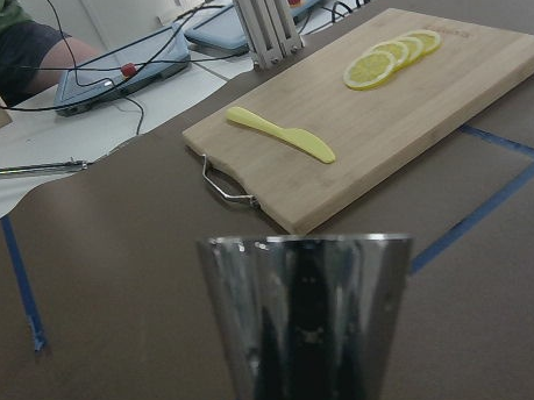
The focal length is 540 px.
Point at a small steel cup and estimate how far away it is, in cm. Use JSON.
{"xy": [306, 306], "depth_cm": 11.7}
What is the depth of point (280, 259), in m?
0.117
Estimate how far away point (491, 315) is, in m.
0.332
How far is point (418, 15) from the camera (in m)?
0.675
